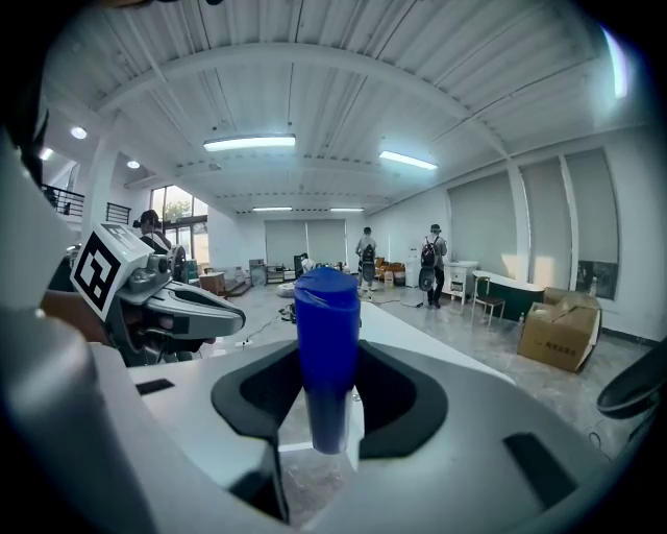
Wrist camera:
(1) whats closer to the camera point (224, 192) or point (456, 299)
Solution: point (456, 299)
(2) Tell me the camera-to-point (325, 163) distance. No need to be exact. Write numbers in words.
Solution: two hundred seventy-six centimetres
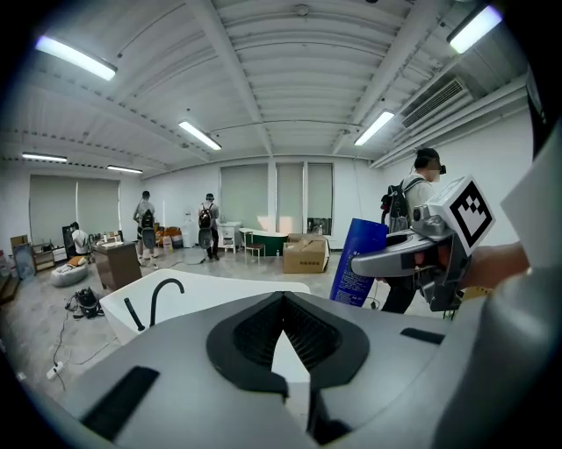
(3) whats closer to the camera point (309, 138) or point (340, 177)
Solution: point (309, 138)
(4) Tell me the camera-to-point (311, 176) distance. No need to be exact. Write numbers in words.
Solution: three hundred seventy-two centimetres
